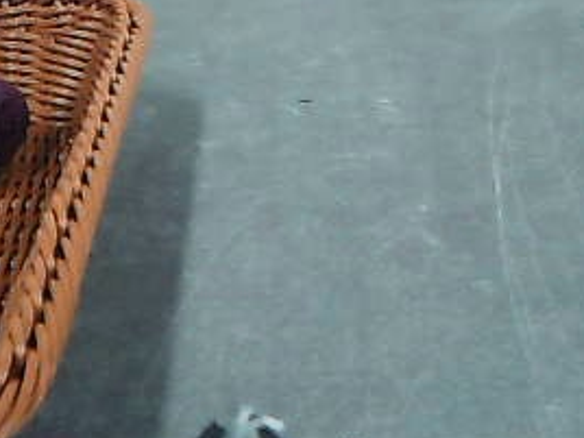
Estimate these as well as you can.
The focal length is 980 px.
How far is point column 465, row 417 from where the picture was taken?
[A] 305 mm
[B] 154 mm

[A] 305 mm

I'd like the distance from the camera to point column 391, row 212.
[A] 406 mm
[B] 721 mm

[A] 406 mm

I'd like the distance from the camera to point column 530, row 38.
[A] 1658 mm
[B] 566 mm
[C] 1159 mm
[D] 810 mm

[B] 566 mm

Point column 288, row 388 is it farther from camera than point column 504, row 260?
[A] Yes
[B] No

[B] No

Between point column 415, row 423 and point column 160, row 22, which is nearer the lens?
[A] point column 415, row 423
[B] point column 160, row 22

[A] point column 415, row 423

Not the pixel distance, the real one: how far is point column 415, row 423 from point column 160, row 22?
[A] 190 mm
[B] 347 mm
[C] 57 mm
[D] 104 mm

[B] 347 mm

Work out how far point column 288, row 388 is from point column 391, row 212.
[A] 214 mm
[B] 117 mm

[B] 117 mm

